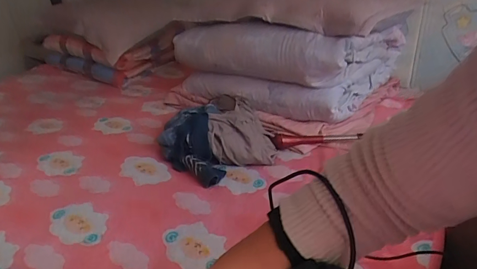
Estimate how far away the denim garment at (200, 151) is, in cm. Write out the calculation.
Opposite edges: (207, 104), (207, 187)
True span ≈ 23.5 cm
Apparent span = 187 − 104 = 83 px
Focal length ≈ 360 px
Distance = focal length × true span ÷ apparent span = 360 × 23.5 ÷ 83 = 101.9 cm
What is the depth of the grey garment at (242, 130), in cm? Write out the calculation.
Opposite edges: (210, 147), (275, 147)
True span ≈ 19.4 cm
Apparent span = 275 − 210 = 65 px
Distance = focal length × true span ÷ apparent span = 360 × 19.4 ÷ 65 = 107.4 cm
